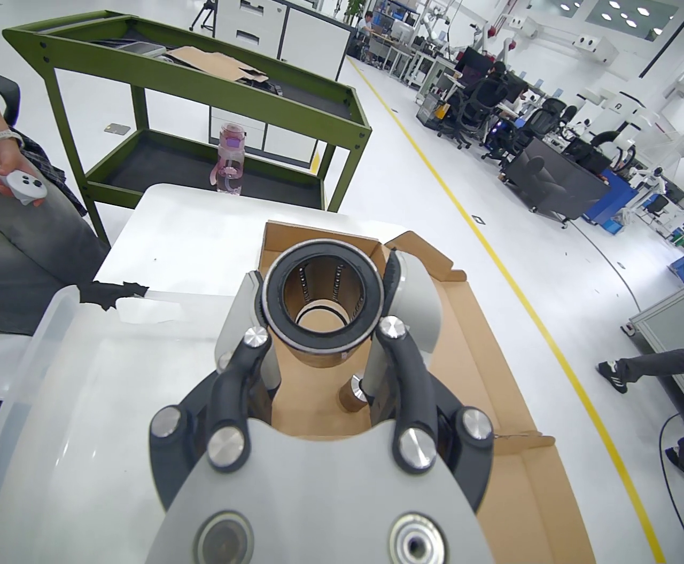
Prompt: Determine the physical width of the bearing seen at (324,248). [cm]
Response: Approximately 5.0 cm.

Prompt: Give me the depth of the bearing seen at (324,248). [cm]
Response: 11.4 cm or so.

